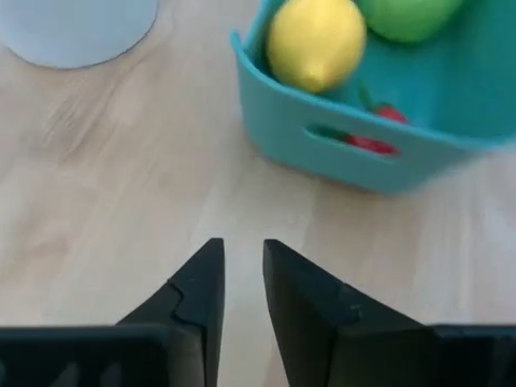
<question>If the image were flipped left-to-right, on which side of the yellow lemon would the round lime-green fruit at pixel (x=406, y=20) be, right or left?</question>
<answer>left</answer>
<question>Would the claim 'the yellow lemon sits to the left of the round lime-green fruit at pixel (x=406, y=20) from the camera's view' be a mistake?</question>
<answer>no</answer>
